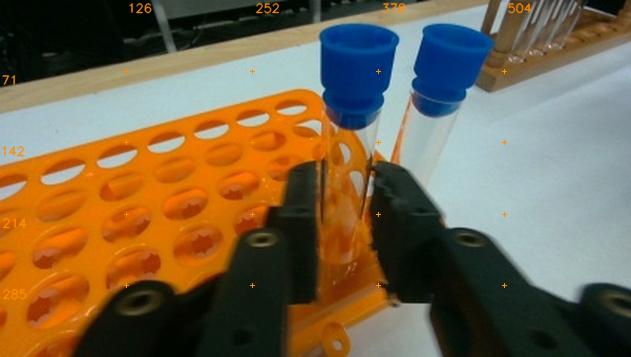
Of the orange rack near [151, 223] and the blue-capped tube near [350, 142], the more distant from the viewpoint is the orange rack.
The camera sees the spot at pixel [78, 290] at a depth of one hundred six millimetres.
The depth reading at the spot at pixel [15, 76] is one thousand two hundred nineteen millimetres.
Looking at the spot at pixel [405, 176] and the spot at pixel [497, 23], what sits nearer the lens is the spot at pixel [405, 176].
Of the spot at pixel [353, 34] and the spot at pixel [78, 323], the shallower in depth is the spot at pixel [353, 34].
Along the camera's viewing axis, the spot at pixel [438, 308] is seventy-one millimetres out.
